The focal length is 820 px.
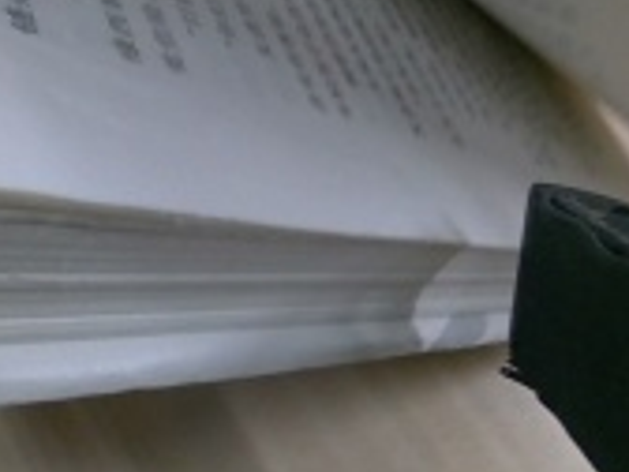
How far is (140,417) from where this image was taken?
13.7cm

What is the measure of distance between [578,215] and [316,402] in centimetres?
7.8

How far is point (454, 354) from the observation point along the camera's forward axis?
0.577 ft

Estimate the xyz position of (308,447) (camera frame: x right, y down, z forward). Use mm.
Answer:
(-2, 38, 150)

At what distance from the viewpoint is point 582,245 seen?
8.7 centimetres

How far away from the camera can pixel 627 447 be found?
0.272ft

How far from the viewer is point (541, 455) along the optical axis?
0.174 m

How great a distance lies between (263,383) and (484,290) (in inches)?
1.66

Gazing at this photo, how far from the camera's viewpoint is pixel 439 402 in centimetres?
16.8

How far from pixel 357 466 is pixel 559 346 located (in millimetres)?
70

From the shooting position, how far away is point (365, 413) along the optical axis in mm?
159

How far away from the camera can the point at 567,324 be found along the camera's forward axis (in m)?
0.090

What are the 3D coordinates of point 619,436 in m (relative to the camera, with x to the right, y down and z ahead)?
(0.028, 0.019, 0.084)

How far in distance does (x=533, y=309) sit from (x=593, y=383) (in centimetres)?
1.1

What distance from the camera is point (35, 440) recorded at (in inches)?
4.97

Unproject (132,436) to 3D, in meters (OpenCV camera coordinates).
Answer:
(-0.030, 0.033, 0.135)
